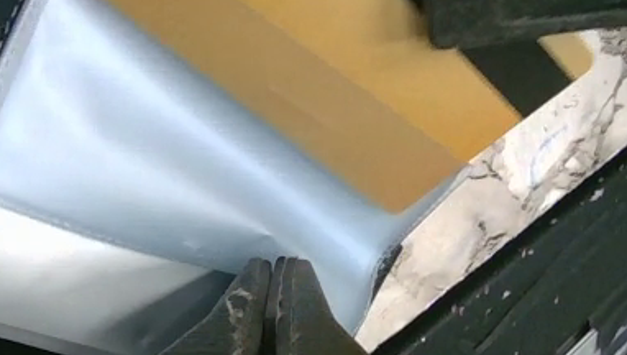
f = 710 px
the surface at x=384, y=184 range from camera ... 15 cm
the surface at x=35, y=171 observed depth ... 12 cm
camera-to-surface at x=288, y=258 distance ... 14 cm
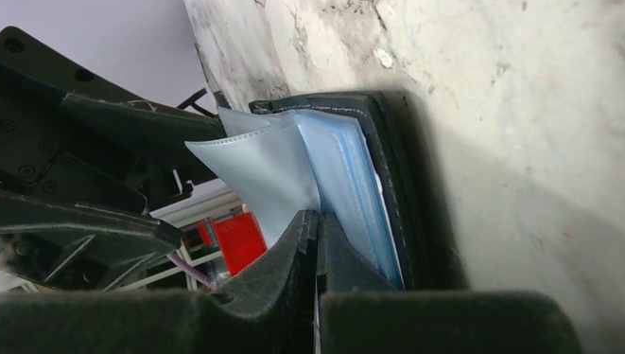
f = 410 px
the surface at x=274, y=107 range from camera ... 17 cm
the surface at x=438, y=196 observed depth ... 7 cm
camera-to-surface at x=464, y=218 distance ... 7 cm
